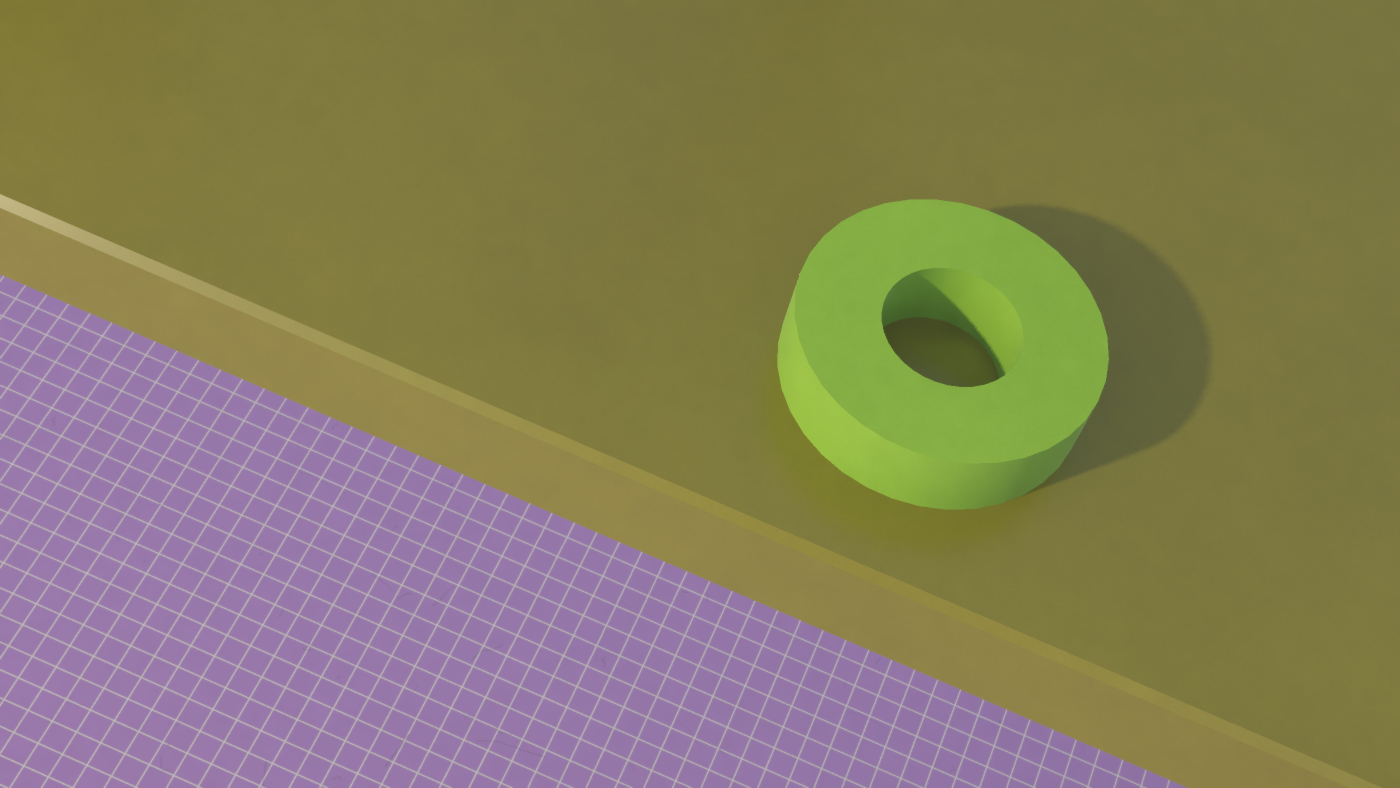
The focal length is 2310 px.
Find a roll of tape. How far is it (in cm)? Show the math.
Location: (913, 412)
Edge pixels: (794, 291), (1088, 417)
Apparent size = √((1088 - 794)² + (417 - 291)²) = 320 px
True size ≈ 6.9 cm
Distance from the camera = focal length × true size / apparent size = 2310 × 6.9 / 320 = 49.8 cm
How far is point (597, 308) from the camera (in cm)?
51.5
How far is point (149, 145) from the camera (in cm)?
51.9
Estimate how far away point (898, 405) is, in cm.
49.1
